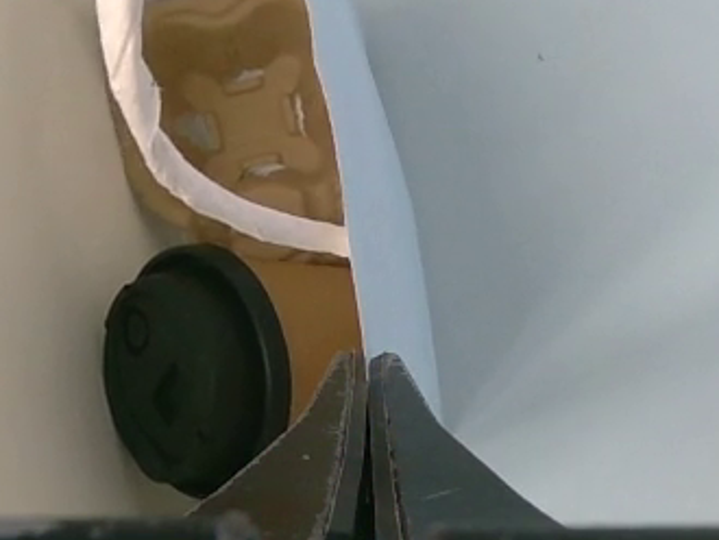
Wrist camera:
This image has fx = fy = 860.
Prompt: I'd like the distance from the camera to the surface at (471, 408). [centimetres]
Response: 38.4 centimetres

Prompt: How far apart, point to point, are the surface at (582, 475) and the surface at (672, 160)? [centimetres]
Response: 15.0 centimetres

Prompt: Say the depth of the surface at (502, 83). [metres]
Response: 0.406 metres

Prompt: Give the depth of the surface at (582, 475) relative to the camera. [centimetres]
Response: 37.4 centimetres

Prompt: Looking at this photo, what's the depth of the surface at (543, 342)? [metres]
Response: 0.385 metres

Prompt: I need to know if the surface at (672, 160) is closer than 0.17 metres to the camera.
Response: nope

